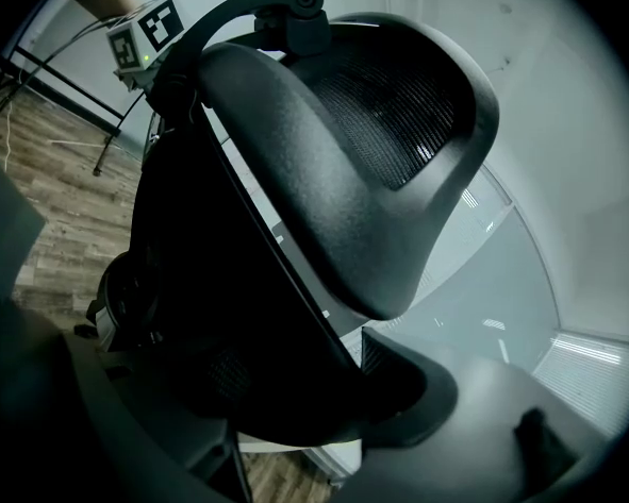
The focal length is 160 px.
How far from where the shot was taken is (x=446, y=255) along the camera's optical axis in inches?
33.17

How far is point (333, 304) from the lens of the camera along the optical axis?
3.010 feet

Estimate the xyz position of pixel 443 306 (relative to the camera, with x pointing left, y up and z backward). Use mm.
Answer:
(-778, -334, -802)

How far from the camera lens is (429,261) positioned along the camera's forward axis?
86.3 cm

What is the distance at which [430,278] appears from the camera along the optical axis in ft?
2.78

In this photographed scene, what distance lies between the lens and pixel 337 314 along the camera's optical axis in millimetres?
903

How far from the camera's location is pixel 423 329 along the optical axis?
2.654 ft

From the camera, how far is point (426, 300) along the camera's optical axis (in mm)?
834

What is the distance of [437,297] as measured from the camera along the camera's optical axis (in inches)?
32.25

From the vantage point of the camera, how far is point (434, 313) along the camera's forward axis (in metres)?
0.81
